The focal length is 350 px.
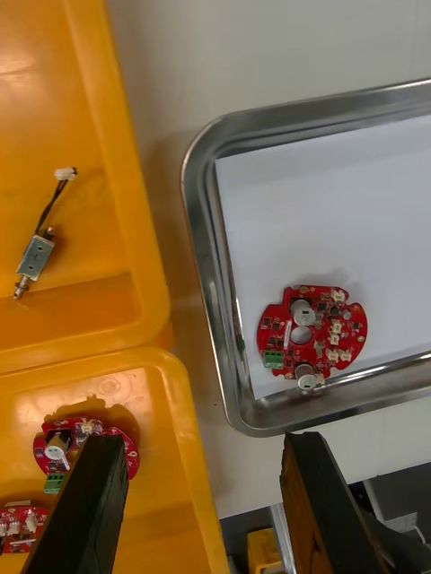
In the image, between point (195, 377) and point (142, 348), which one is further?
point (195, 377)

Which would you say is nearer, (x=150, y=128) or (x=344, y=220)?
(x=150, y=128)

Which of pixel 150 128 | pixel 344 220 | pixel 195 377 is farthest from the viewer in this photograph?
pixel 195 377

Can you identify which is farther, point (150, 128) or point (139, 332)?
point (150, 128)

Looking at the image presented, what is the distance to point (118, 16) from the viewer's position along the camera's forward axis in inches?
7.69

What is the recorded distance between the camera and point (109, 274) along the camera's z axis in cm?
25.2

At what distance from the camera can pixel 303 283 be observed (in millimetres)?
280

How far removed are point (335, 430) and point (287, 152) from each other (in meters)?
0.281

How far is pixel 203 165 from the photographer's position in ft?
0.708

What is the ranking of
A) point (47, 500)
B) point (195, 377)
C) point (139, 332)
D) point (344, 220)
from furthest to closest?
point (47, 500) > point (195, 377) > point (344, 220) > point (139, 332)

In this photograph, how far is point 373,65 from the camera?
226mm

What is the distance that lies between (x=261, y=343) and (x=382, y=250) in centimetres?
12.3

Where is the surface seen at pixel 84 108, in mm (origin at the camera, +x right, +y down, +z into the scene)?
(-73, -101, 209)

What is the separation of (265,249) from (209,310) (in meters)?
0.062

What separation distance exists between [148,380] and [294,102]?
23.1cm

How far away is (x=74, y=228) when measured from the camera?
236mm

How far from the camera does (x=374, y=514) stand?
636mm

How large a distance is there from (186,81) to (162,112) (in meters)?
0.023

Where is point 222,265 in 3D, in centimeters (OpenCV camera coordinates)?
(1.1, -1.0, 25.9)

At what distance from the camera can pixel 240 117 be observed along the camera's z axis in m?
0.199

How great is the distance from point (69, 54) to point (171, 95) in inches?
2.37

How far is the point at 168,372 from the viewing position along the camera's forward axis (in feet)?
0.704

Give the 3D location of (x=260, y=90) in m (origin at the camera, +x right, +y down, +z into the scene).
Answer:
(0.034, -0.119, 0.221)
